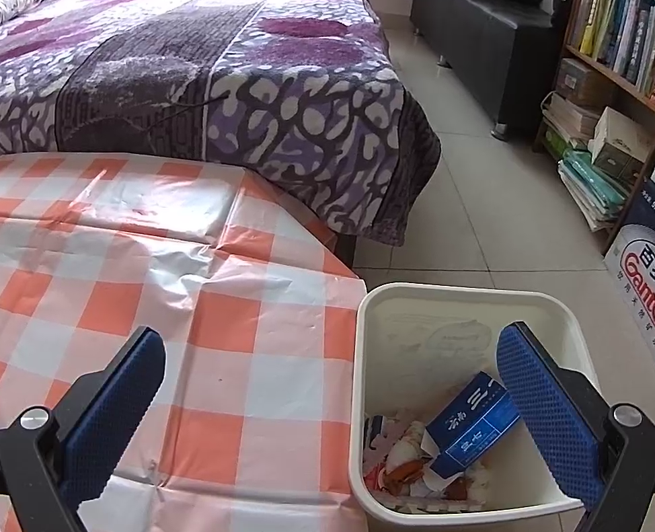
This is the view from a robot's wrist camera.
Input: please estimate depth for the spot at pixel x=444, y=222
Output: 88.3 cm
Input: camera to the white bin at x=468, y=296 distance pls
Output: 38.5 cm
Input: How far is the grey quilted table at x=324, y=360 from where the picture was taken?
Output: no grey quilted table in this image
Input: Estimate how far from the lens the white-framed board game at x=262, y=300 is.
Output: white-framed board game not visible
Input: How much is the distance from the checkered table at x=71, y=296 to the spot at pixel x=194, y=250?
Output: 13.4 cm
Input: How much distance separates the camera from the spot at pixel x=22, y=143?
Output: 53.4 cm
